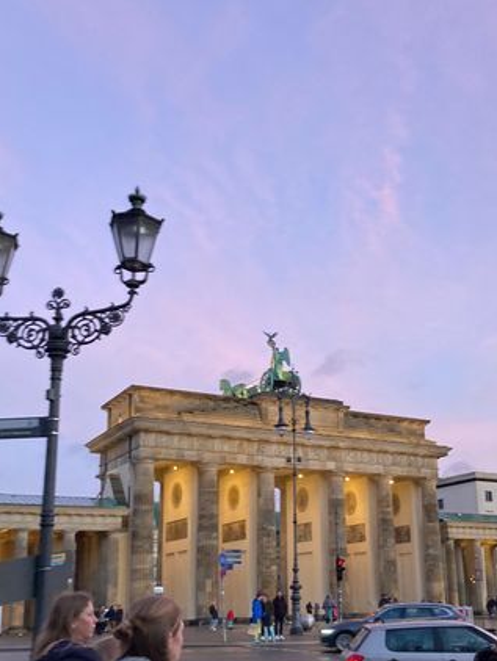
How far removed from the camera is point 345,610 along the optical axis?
206 ft

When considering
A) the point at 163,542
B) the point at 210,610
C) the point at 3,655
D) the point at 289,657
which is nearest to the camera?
the point at 289,657

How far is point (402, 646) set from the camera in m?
13.6

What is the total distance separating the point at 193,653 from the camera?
2890 cm

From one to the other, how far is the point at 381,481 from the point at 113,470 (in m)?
21.5

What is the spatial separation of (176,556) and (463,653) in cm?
4714

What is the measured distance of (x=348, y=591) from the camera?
64.4 meters

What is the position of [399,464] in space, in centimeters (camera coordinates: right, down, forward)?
(1244, 1113, 6413)

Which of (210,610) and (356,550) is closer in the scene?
(210,610)

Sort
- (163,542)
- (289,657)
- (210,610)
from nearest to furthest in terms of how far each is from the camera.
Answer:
1. (289,657)
2. (210,610)
3. (163,542)

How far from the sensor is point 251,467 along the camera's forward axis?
191ft

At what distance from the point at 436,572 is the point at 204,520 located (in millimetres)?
21082

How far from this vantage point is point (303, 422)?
198 feet

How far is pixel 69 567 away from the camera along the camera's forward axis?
27.1 ft

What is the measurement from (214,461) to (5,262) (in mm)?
46872

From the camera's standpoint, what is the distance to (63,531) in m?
52.6

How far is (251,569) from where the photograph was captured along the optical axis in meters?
55.9

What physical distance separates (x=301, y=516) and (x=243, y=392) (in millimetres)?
11267

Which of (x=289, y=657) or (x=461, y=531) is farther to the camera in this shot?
(x=461, y=531)

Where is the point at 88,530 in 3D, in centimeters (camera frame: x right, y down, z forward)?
(-1068, 1341, 5259)

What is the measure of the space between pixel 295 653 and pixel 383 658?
14.1 metres

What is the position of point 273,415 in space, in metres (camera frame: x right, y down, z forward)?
(1.94, 6.64, 60.53)

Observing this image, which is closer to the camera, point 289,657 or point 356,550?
point 289,657
